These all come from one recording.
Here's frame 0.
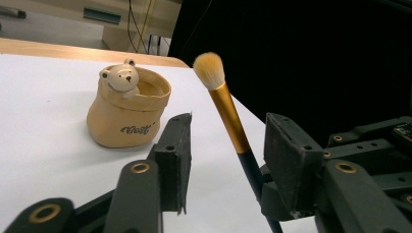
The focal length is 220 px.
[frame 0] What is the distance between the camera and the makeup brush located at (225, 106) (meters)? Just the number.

0.082

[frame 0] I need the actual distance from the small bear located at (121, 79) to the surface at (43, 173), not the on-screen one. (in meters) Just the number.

0.113

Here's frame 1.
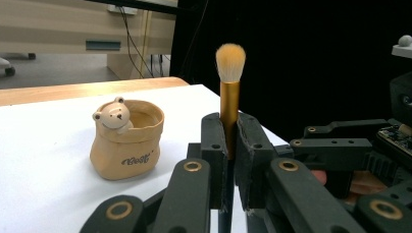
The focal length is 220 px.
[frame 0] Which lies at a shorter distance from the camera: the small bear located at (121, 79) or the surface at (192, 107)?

small bear located at (121, 79)

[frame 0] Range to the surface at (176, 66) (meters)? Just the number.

0.582

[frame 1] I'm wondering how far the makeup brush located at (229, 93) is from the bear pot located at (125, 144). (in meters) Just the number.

0.180

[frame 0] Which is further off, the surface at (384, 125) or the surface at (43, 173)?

surface at (43, 173)

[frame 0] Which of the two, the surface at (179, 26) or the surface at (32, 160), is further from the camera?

surface at (179, 26)

